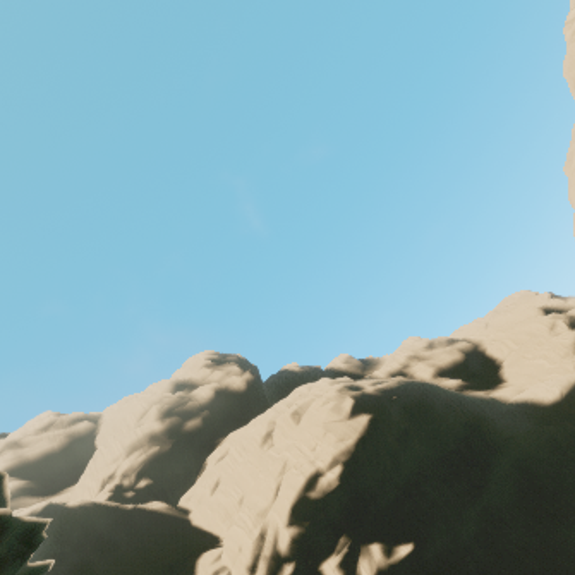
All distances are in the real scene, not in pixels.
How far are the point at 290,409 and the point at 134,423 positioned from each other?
25886 mm

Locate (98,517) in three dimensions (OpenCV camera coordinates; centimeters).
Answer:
(-2027, 2500, 5873)

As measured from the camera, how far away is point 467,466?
56.3m

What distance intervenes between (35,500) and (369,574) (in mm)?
47977

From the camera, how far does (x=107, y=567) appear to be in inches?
2191

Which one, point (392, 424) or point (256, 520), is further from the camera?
point (392, 424)

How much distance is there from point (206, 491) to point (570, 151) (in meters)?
48.7

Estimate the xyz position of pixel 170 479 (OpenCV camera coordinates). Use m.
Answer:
(-14.29, 23.94, 67.13)

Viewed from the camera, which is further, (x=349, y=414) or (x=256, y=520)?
(x=349, y=414)

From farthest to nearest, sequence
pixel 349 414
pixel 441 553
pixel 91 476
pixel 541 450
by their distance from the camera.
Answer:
pixel 91 476, pixel 541 450, pixel 349 414, pixel 441 553

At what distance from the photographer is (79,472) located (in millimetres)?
79402

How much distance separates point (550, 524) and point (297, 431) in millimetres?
26863

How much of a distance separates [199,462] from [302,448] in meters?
20.9

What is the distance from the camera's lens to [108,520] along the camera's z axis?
194ft

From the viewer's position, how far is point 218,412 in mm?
77047

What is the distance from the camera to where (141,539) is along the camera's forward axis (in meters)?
57.6

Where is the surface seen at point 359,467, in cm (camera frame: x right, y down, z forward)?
(707, 1766, 5225)

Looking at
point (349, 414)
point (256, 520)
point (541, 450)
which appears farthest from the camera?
point (541, 450)

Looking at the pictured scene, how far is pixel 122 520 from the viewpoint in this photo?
2312 inches

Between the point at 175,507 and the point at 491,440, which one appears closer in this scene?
the point at 491,440

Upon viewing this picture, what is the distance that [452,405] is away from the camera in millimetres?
63466

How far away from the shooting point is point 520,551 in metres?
49.3

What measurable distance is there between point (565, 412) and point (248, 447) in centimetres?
4150
